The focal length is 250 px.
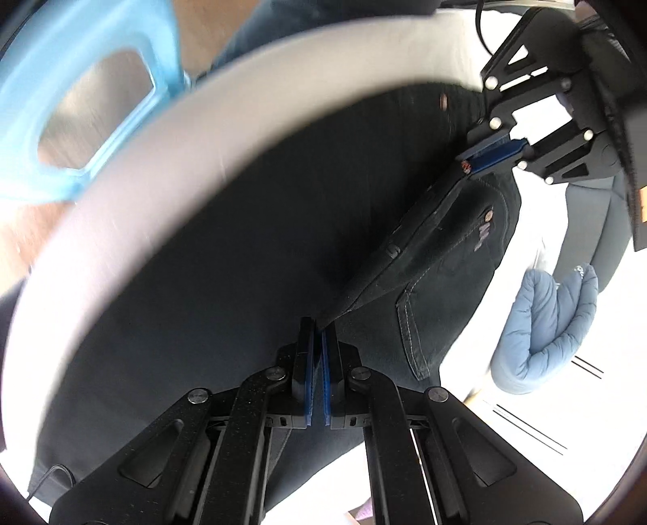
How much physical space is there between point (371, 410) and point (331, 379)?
0.061 ft

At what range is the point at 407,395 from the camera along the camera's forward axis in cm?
6.8

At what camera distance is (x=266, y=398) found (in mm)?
66

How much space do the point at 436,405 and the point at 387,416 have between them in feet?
0.055

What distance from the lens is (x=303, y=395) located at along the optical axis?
70 millimetres

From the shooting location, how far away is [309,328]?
10.9 cm

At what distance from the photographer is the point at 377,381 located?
7.1 cm

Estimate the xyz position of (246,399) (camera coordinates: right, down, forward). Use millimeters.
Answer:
(-20, 40, 63)

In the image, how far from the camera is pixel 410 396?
6.8 centimetres

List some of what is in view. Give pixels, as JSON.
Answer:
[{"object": "pants", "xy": [227, 282]}]

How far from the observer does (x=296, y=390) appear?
0.071m

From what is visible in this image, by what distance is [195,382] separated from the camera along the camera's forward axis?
0.134 m

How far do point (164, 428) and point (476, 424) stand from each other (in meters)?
0.087

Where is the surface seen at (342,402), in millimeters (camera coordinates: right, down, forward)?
(8, 42, 67)

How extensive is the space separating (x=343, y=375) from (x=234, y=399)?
37 millimetres
